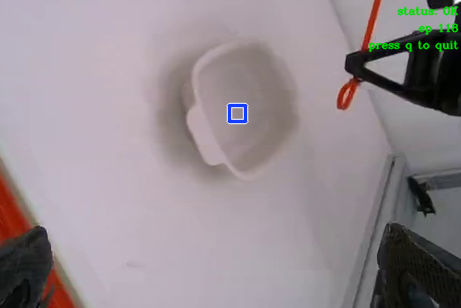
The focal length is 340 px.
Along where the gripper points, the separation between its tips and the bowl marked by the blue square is 12.9 in.
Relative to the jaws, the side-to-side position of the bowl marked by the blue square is 1.2 in right.
